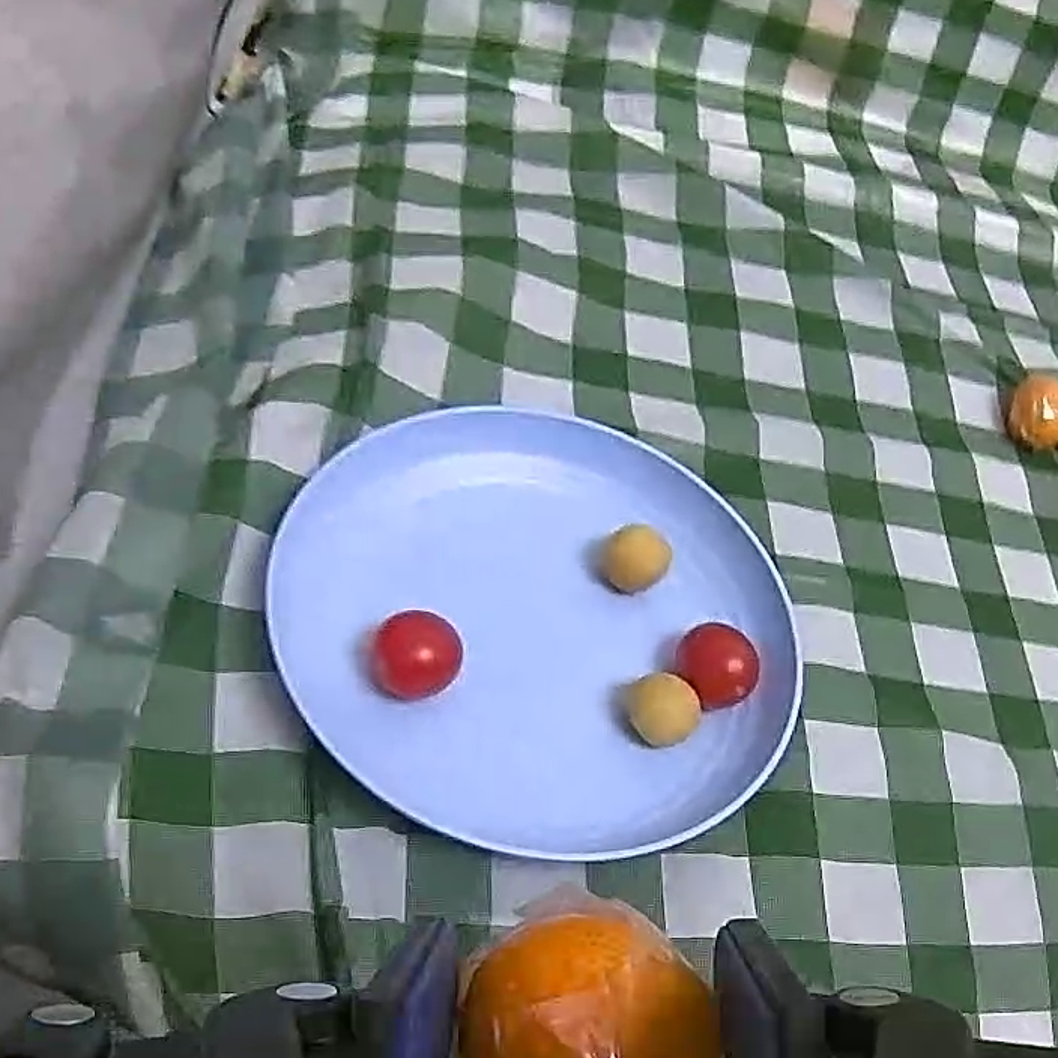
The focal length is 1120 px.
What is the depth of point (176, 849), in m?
0.34
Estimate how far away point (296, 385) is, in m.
0.43
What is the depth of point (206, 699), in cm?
37.0
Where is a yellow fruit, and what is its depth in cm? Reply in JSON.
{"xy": [636, 556], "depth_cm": 43.2}
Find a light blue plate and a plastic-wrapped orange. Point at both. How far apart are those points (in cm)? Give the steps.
Light blue plate: at (469, 514), depth ~ 43.9 cm
Plastic-wrapped orange: at (586, 1031), depth ~ 12.3 cm
Difference across the image ~ 11.5 cm
Depth difference = 43.9 - 12.3 = 31.6 cm
Total distance = sqrt(difference across the image**2 + depth difference**2) = sqrt(11.5**2 + 31.6**2) = 33.6 cm
